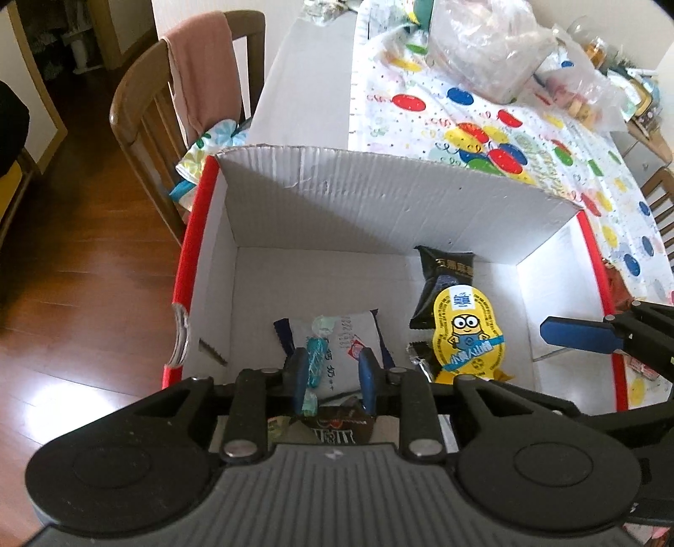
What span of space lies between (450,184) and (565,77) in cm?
62.8

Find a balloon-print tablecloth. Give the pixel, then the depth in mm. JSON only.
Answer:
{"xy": [485, 125], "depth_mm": 387}

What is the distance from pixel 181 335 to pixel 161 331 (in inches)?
37.55

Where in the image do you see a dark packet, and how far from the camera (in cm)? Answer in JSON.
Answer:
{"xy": [338, 425], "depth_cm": 18.2}

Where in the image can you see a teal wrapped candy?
(314, 361)

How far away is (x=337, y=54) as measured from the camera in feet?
1.388

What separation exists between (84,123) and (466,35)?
6.674ft

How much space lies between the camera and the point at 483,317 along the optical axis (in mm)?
211

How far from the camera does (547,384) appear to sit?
22.5 centimetres

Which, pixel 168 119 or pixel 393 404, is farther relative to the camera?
pixel 168 119

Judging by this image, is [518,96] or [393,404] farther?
[518,96]

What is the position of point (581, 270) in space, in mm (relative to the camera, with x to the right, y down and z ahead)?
(198, -8, 195)

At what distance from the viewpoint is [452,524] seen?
0.125 feet

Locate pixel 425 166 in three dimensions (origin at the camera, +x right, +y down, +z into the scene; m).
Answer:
(0.057, -0.071, 0.182)

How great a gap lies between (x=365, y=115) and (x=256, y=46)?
0.442 metres

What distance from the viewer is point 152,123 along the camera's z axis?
1.397ft

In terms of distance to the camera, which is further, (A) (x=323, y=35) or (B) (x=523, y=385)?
(A) (x=323, y=35)

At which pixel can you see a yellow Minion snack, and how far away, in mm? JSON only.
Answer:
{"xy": [465, 332], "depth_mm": 207}

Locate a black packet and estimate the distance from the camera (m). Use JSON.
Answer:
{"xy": [446, 268], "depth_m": 0.238}

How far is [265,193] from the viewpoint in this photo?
19.9 cm

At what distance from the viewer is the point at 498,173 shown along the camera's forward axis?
0.346m

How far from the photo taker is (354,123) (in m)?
0.343
